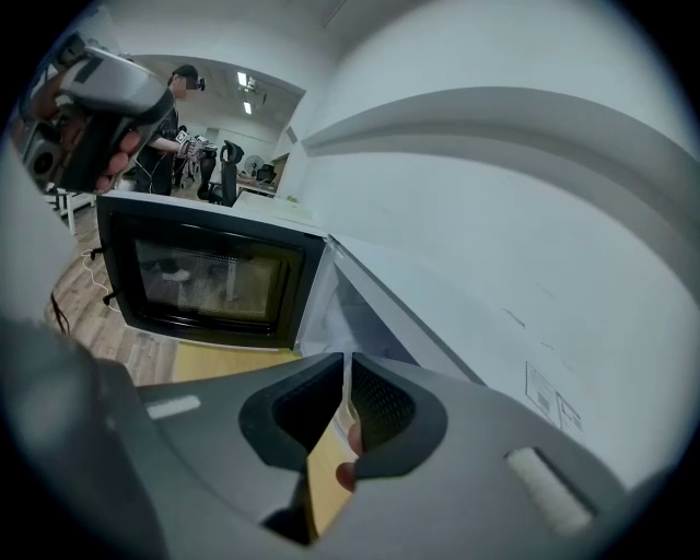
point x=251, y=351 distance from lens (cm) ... 28.1
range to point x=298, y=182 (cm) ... 189.1
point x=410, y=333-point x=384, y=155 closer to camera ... point x=410, y=333
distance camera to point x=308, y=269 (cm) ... 23.0
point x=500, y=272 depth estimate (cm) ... 34.4
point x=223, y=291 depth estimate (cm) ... 21.9
